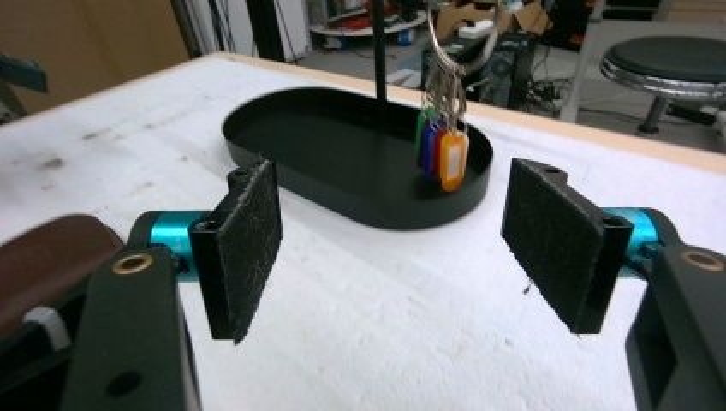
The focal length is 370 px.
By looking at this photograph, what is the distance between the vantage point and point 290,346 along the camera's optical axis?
22.3cm

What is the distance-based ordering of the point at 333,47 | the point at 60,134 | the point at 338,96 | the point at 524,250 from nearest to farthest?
1. the point at 524,250
2. the point at 338,96
3. the point at 60,134
4. the point at 333,47

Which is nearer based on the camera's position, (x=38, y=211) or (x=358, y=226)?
(x=358, y=226)

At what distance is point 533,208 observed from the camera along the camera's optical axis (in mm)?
98

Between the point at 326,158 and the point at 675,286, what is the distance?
0.342 m

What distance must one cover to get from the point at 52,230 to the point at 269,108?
0.261 metres

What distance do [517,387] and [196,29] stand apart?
216.4 centimetres

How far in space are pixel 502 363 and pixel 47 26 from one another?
6.474ft

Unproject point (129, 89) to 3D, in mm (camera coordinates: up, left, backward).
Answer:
(187, 379, -600)

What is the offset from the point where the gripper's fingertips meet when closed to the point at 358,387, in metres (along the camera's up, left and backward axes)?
(-0.093, 0.011, -0.089)

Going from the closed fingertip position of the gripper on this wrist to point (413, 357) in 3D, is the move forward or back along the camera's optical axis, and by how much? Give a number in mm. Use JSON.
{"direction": "forward", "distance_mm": 100}

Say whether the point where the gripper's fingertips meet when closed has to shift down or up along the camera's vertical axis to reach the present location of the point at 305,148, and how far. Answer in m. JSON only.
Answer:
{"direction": "up", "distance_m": 0.068}

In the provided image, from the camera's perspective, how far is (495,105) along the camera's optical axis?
5.622 ft

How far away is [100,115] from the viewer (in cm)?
52.5

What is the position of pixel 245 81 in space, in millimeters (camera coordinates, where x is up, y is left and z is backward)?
(196, 186, -589)

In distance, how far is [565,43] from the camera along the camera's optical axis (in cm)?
256.0

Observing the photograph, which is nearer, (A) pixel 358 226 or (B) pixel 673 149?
(A) pixel 358 226

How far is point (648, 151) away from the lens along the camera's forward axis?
361 mm

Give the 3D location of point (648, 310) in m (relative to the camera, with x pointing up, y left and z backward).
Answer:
(-0.021, -0.056, -0.072)

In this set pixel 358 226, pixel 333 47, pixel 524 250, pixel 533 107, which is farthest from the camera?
pixel 333 47

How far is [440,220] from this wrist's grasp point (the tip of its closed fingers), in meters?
0.184

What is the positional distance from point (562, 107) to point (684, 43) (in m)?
0.786

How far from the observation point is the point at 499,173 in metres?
0.345

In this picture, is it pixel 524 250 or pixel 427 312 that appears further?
pixel 427 312

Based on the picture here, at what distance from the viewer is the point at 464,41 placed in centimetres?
162.0

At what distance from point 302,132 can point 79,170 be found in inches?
9.74

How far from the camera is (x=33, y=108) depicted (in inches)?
62.06
